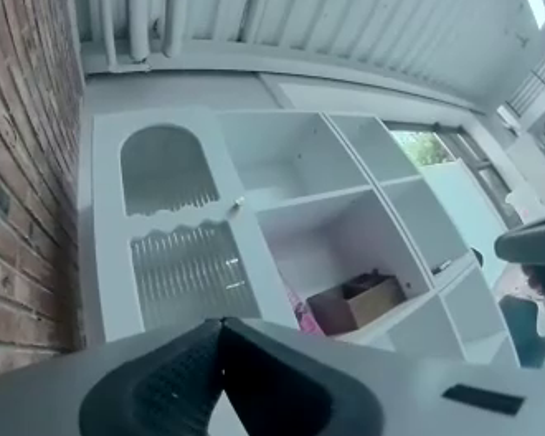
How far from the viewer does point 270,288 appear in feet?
1.406

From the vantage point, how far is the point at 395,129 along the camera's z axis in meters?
2.574

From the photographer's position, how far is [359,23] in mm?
1609

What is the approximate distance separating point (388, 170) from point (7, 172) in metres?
1.106

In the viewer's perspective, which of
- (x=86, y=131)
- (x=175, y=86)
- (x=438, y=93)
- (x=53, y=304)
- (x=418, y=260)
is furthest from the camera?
(x=438, y=93)

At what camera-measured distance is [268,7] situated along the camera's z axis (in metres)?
1.249

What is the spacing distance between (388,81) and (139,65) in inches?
83.26

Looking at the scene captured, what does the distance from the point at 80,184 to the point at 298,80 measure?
1.505 metres

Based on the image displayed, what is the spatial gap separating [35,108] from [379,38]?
2.414 metres

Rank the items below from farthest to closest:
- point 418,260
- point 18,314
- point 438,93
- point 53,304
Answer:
1. point 438,93
2. point 418,260
3. point 53,304
4. point 18,314

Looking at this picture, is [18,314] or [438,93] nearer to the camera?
[18,314]

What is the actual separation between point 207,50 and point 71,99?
84.7 cm

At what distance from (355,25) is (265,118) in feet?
5.300

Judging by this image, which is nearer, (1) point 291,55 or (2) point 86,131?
(2) point 86,131

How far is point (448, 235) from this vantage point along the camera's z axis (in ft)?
2.587

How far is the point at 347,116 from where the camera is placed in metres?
0.868

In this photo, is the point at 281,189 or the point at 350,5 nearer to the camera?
the point at 281,189

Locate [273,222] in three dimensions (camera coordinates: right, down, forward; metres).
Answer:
(0.002, 0.010, 0.596)

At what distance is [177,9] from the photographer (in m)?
0.749

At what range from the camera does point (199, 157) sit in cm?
53.6

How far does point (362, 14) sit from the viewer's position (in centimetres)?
153.8

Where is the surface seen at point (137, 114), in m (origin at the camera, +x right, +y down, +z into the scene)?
(-0.316, -0.250, 0.509)

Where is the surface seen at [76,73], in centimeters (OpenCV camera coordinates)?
(-78.9, -60.7, 73.3)
